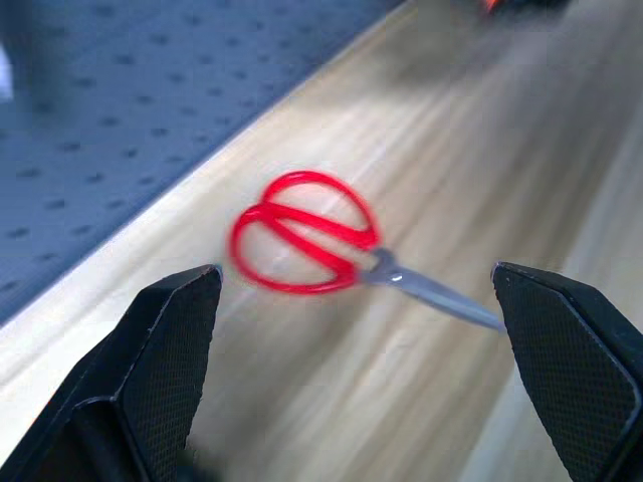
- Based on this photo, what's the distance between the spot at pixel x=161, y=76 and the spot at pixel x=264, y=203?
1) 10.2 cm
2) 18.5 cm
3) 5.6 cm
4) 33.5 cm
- 1
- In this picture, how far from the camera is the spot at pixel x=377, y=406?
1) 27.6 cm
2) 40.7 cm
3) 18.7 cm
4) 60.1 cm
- 3
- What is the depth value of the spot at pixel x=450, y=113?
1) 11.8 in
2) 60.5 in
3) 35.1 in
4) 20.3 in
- 1
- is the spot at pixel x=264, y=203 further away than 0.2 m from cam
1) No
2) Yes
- 2
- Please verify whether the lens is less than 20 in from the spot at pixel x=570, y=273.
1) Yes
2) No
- 1
